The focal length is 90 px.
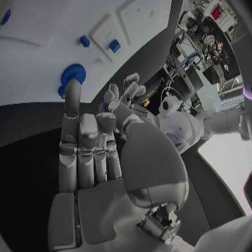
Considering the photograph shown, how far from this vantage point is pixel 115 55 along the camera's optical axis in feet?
0.69

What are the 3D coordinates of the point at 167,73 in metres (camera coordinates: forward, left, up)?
(1.002, -0.563, 0.563)

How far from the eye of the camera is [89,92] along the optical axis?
0.28 m

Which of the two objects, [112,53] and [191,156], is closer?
[112,53]

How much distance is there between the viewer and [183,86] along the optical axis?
3.387 feet

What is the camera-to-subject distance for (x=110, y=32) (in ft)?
0.45

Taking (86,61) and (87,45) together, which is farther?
(86,61)

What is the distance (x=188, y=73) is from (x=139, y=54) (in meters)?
1.14

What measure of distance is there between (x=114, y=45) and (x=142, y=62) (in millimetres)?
239

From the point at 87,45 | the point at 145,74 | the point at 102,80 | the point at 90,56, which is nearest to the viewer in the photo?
the point at 87,45

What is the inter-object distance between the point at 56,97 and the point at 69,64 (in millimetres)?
86

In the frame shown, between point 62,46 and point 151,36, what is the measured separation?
0.27 metres

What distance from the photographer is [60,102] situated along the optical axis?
0.21 metres

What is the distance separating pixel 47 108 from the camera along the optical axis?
0.18 meters

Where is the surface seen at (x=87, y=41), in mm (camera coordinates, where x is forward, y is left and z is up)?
(117, 67, 123)

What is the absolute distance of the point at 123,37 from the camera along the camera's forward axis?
0.17 metres

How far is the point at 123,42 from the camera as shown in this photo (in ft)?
0.61

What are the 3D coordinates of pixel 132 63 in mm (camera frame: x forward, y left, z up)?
(314, -26, 201)

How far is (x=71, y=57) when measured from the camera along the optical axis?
132 mm

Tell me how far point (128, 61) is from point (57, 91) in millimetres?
250

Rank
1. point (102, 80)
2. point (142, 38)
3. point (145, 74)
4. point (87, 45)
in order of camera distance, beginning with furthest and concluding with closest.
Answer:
point (145, 74) → point (102, 80) → point (142, 38) → point (87, 45)

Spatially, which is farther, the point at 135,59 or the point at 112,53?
the point at 135,59

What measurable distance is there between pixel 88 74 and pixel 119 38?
0.11m
